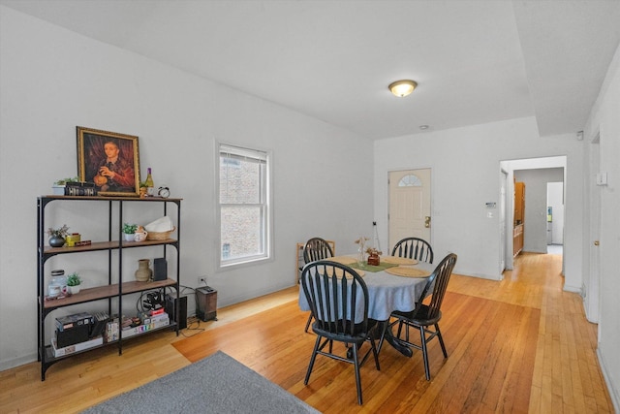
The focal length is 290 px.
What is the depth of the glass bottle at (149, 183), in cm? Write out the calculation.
Endpoints: (147, 167), (151, 196)
Actual span ~ 27.8 cm
Span in the image = sqrt((151 - 147)**2 + (196 - 167)**2) = 29 px
Depth = focal length * actual span / span in the image = 290 * 27.8 / 29 = 278.0 cm
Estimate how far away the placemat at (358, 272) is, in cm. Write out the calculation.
Endpoints: (329, 271), (365, 274)
Actual span ~ 29.1 cm
Span in the image = sqrt((365 - 329)**2 + (274 - 271)**2) = 36 px
Depth = focal length * actual span / span in the image = 290 * 29.1 / 36 = 234.4 cm
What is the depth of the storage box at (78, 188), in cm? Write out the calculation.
Endpoints: (64, 189), (97, 190)
Actual span ~ 26.6 cm
Span in the image = sqrt((97 - 64)**2 + (190 - 189)**2) = 33 px
Depth = focal length * actual span / span in the image = 290 * 26.6 / 33 = 233.8 cm
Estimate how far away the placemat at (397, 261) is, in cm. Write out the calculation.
Endpoints: (380, 259), (418, 262)
Actual span ~ 37.9 cm
Span in the image = sqrt((418 - 380)**2 + (262 - 259)**2) = 38 px
Depth = focal length * actual span / span in the image = 290 * 37.9 / 38 = 289.2 cm
